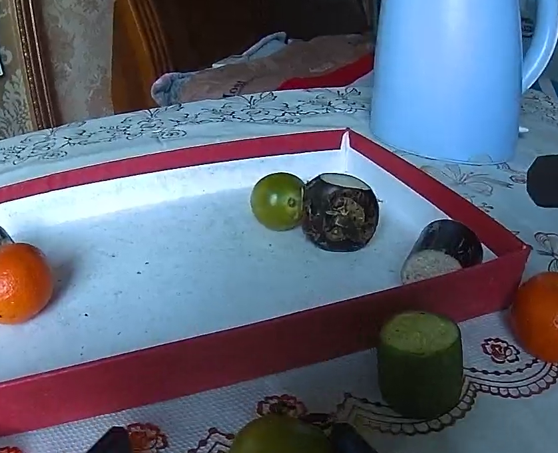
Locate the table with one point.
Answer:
(146, 147)

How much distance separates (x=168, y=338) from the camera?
212mm

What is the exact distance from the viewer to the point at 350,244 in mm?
270

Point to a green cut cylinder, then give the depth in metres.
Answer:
(420,364), 0.165 metres

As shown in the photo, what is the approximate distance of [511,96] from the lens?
423mm

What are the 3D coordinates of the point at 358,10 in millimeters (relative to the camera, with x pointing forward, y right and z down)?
(2566, 453, -1205)

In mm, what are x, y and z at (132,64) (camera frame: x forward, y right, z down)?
(1154, -346, -410)

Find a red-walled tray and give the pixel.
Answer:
[102, 388]

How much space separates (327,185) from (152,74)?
1.012m

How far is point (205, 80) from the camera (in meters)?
1.135

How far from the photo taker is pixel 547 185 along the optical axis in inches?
6.47

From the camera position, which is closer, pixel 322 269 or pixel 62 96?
pixel 322 269

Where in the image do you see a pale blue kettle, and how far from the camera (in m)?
[459, 35], 0.393 m

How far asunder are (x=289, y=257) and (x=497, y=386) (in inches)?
5.09

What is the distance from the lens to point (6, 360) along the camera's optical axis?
0.647ft

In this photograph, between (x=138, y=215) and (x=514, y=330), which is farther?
(x=138, y=215)

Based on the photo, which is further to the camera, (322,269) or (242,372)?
(322,269)

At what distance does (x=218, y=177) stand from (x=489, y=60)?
0.861ft

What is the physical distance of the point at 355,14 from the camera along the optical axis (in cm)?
251.8

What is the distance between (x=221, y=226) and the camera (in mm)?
303

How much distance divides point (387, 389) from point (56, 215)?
243 mm
